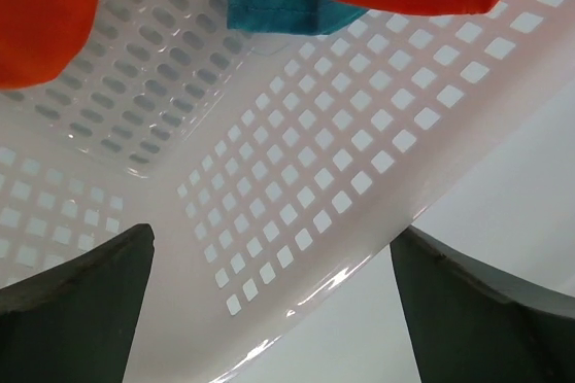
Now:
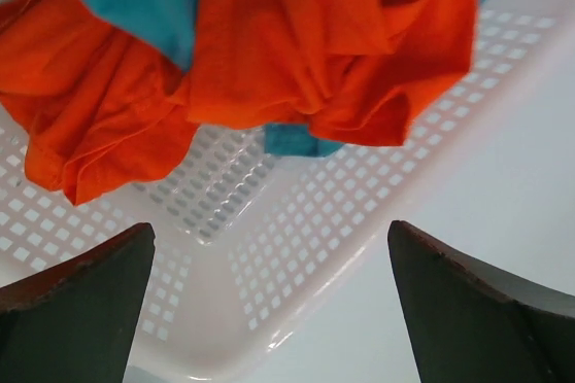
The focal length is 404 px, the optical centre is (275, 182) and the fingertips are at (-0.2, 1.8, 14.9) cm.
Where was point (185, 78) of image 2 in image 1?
out of view
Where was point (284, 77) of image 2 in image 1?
out of view
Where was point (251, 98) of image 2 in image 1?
out of view
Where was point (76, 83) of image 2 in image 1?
out of view
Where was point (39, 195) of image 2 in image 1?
out of view
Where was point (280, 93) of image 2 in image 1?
out of view
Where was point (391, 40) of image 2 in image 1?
out of view
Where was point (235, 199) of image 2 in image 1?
[182, 105]
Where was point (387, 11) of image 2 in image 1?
out of view
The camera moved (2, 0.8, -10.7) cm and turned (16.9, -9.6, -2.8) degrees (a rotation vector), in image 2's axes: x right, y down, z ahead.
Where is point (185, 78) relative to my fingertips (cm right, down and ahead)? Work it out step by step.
In image 1: out of view, so can't triangulate
Estimated depth ~ 20.9 cm
Right of the camera = (x - centre x) * depth / focal length = (185 - 275) * 20.9 / 404 = -4.7 cm
Down from the camera = (y - centre y) * depth / focal length = (78 - 182) * 20.9 / 404 = -5.4 cm
Offset = (right, down, depth) - fingertips = (-4.7, -5.4, 20.9) - (-0.2, 1.8, 14.9) = (-4.5, -7.2, 6.0) cm
Between the fingers? no
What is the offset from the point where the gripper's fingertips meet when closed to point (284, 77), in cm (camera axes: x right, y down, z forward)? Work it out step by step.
In image 1: out of view, so can't triangulate
Estimated depth ~ 21.5 cm
Right of the camera = (x - centre x) * depth / focal length = (284 - 275) * 21.5 / 404 = 0.5 cm
Down from the camera = (y - centre y) * depth / focal length = (77 - 182) * 21.5 / 404 = -5.6 cm
Offset = (right, down, depth) - fingertips = (0.5, -5.6, 21.5) - (-0.2, 1.8, 14.9) = (0.7, -7.4, 6.6) cm
Between the fingers? no
